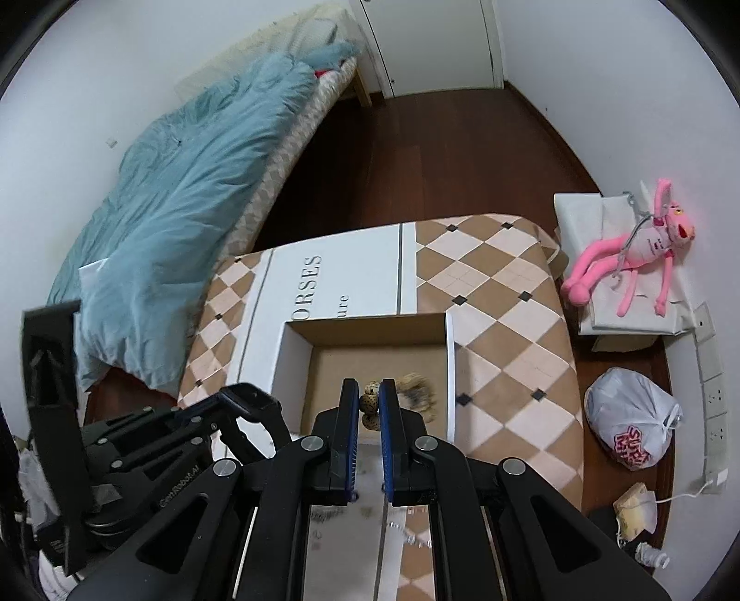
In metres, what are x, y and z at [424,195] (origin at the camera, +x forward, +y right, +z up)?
(1.062, 0.230, 0.479)

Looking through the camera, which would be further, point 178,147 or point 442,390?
point 178,147

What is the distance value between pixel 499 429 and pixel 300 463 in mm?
248

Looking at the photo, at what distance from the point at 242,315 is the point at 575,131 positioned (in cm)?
139.0

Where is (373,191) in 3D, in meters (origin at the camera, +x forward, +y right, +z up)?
(1.158, 0.024, 0.532)

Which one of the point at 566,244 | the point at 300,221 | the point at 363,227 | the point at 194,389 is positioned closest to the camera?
the point at 194,389

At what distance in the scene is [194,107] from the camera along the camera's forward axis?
3.750ft

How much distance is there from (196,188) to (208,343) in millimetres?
335

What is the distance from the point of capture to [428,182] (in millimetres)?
1094

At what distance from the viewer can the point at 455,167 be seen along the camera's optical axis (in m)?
1.10

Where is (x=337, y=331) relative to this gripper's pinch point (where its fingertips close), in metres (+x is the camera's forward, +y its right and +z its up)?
(0.180, -0.034, 0.018)

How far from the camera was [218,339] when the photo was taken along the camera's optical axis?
416 mm

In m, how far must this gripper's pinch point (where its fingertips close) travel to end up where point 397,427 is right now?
0.04

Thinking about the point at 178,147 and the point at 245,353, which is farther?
the point at 178,147

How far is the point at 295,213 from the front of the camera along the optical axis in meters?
1.24

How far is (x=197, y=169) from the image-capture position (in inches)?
21.06

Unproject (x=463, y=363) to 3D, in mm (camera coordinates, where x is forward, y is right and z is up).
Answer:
(294, 104, -53)

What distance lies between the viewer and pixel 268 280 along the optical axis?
17.32 inches

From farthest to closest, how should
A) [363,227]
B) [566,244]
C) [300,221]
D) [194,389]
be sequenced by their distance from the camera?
[300,221]
[363,227]
[566,244]
[194,389]

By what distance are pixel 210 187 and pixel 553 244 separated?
26.09 inches

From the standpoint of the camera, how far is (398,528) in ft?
0.75

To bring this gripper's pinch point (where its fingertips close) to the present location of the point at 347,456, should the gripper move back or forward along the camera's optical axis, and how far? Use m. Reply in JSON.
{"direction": "back", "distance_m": 0.053}

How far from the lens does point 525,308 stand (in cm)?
29.9

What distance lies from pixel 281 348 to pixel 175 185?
0.64 metres

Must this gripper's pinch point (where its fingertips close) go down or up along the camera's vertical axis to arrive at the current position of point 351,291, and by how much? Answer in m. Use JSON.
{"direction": "up", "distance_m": 0.067}

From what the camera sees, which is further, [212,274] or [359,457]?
[212,274]

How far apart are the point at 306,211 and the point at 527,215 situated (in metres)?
0.93
